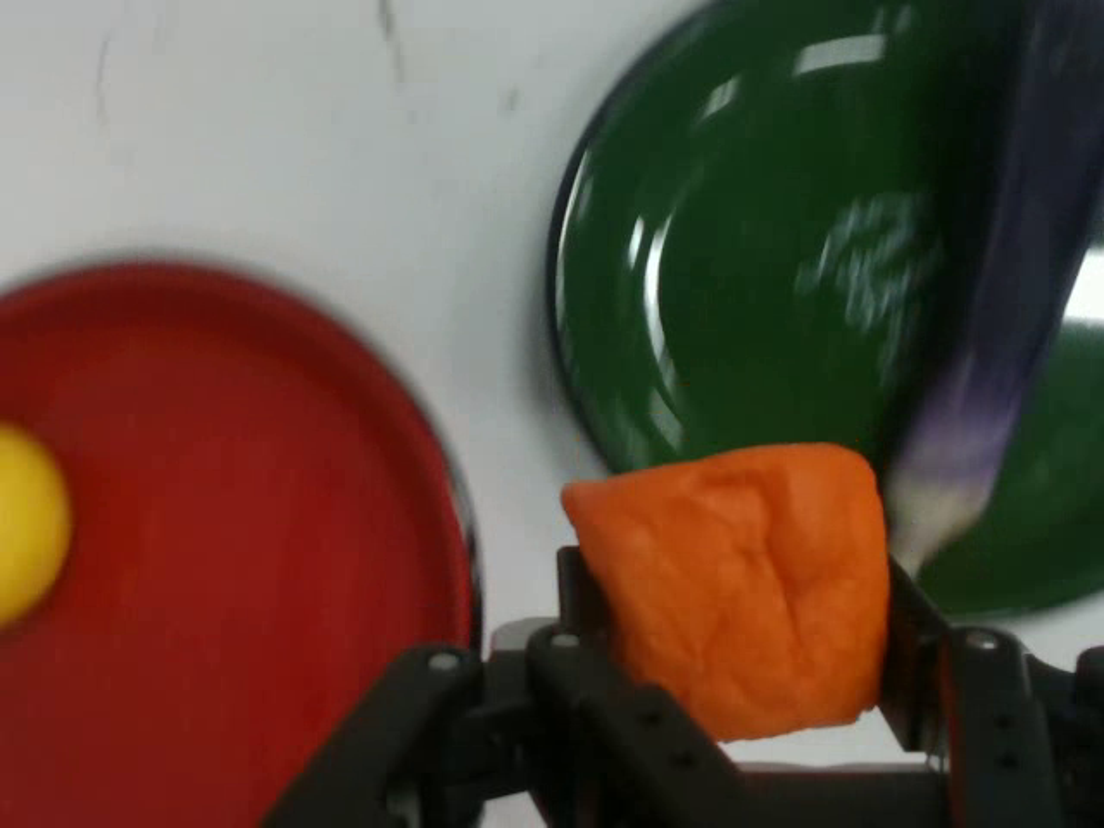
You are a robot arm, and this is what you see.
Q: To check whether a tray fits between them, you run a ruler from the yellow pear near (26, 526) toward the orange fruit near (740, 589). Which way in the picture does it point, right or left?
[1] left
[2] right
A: [2] right
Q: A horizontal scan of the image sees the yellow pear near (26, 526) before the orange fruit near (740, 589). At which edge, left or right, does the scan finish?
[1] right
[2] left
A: [1] right
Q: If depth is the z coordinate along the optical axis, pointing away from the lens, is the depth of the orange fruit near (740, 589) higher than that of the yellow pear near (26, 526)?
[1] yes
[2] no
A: [2] no
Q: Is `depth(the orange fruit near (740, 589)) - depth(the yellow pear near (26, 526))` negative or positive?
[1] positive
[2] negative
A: [2] negative
